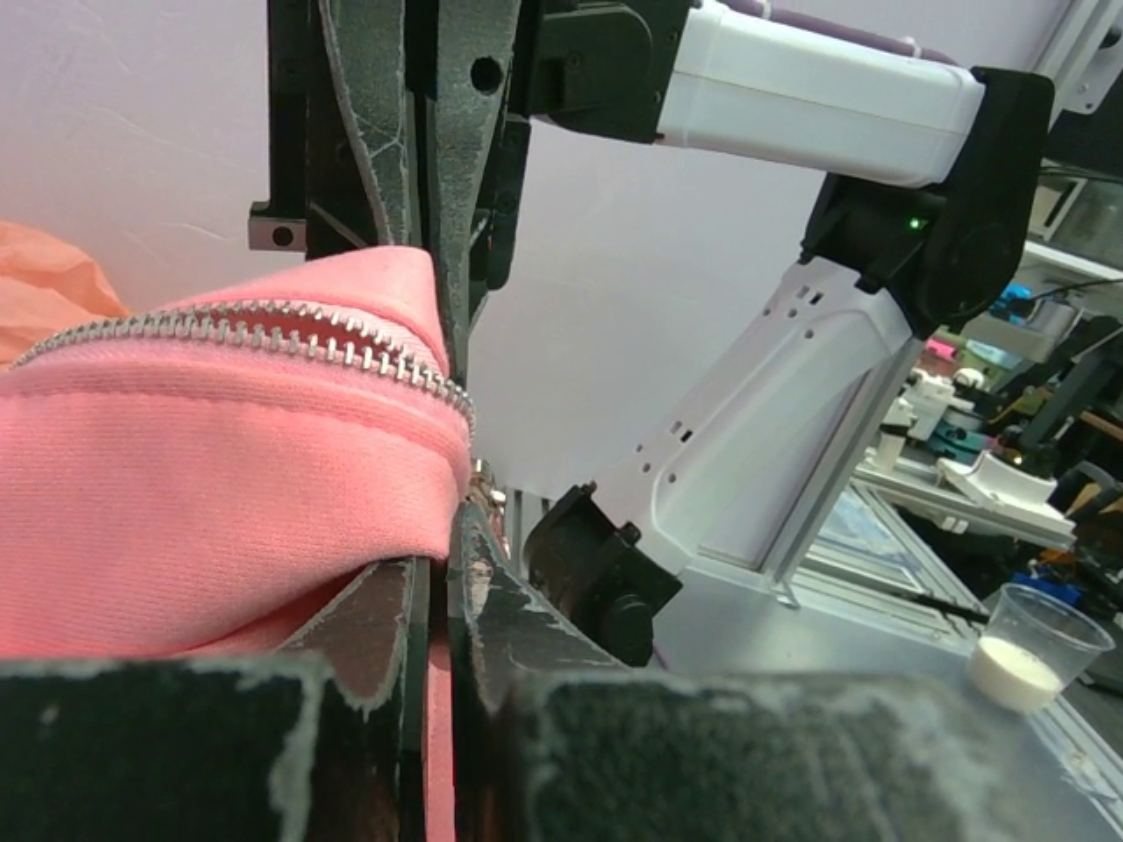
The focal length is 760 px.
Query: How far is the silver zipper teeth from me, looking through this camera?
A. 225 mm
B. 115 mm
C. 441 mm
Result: B
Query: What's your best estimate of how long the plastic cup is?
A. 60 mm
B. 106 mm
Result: B
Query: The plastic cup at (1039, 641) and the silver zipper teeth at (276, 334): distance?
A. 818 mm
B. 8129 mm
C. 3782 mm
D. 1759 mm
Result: A
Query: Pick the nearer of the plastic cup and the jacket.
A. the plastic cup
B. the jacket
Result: B
